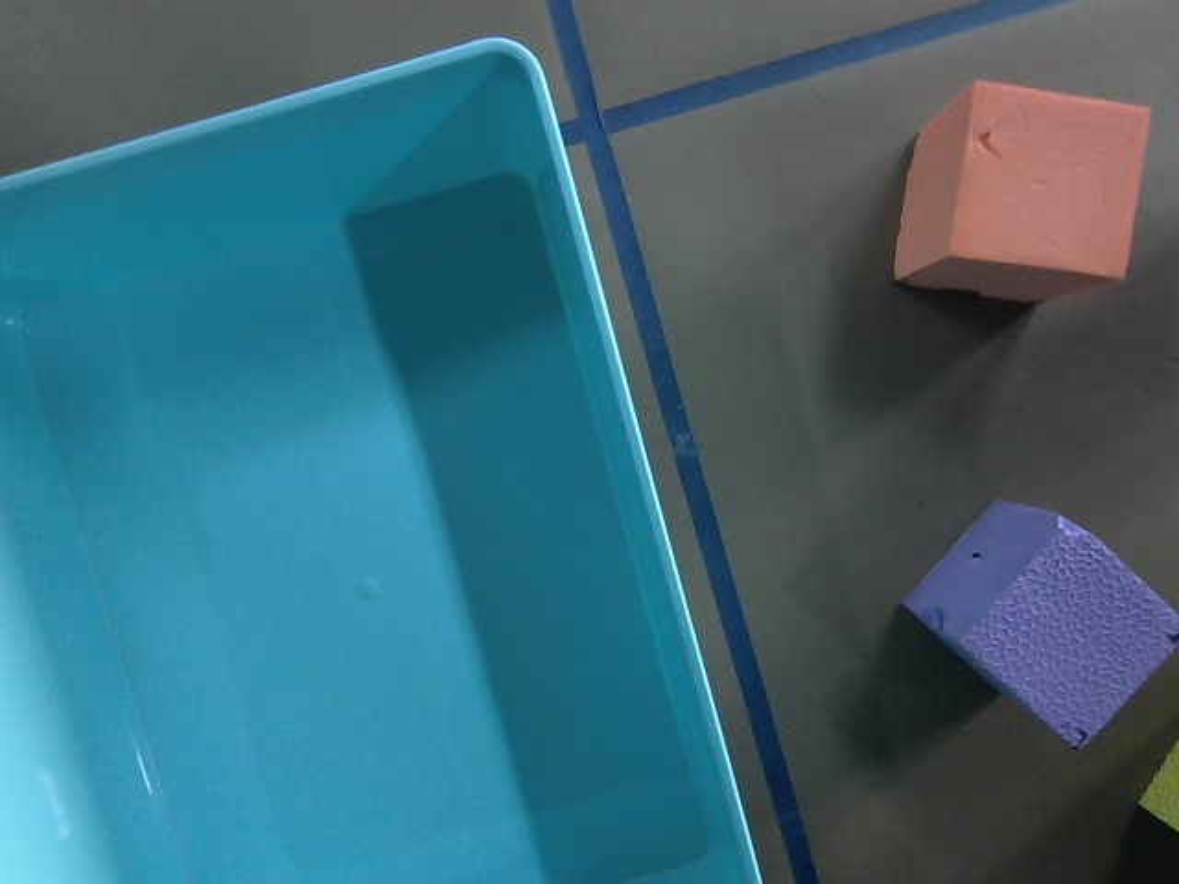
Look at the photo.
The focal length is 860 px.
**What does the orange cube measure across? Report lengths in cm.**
8.1 cm

